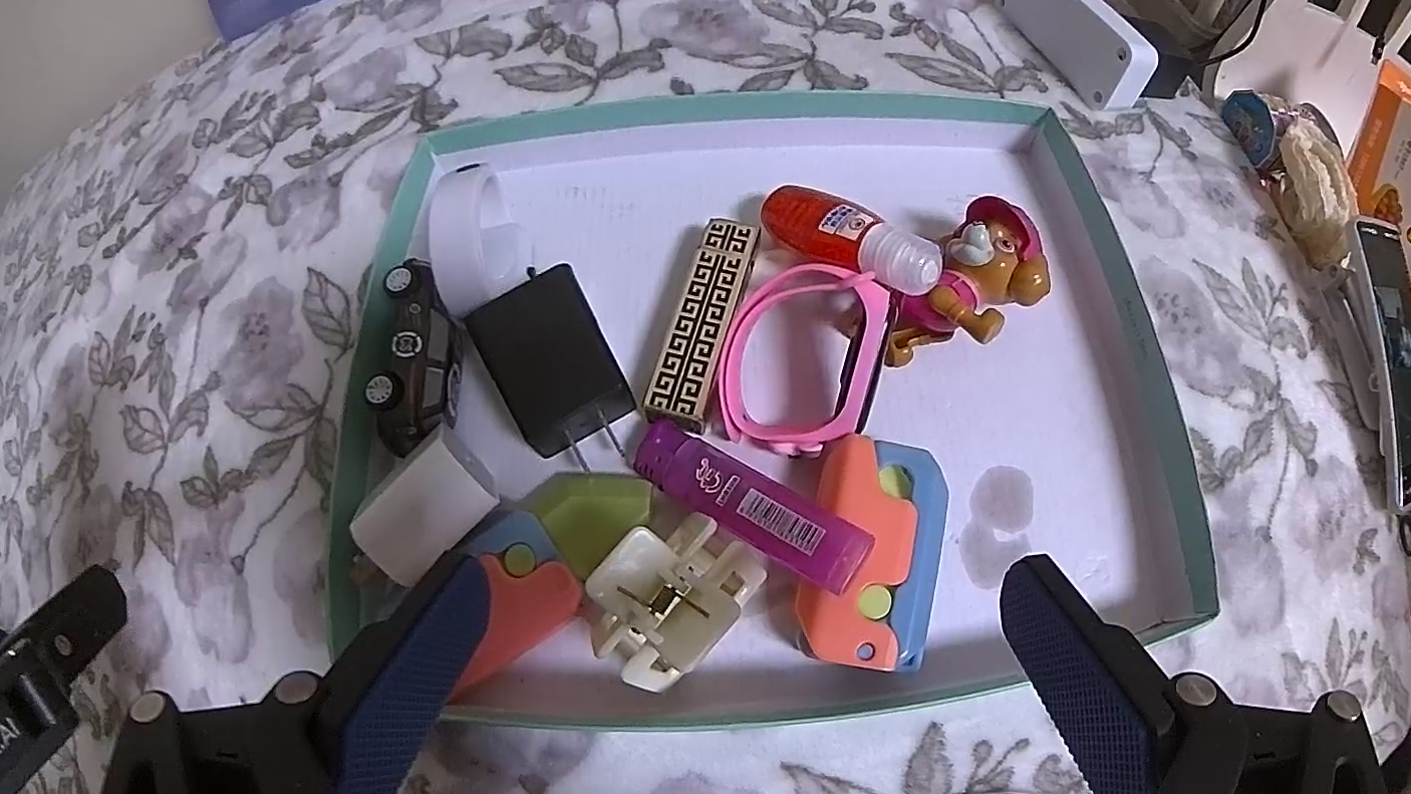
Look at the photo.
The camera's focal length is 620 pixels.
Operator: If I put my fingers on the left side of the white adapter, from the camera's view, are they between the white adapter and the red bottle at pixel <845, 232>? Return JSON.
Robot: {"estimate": "no"}
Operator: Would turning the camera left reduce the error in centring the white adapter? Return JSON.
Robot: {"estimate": "yes"}
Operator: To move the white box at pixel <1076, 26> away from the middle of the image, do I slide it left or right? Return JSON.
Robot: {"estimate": "right"}
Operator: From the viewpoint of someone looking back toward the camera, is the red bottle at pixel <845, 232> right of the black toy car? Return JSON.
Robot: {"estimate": "no"}
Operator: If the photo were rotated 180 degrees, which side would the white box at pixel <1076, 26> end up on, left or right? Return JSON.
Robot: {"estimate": "left"}
